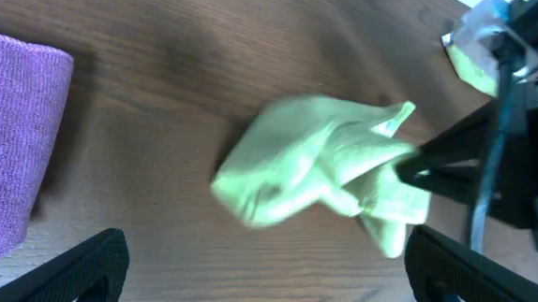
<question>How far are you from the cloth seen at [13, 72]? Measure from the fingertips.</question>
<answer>Approx. 16.5 cm.</answer>
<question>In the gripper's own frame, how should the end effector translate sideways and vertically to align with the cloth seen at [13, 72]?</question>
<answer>Left 13.4 cm and up 3.0 cm.</answer>
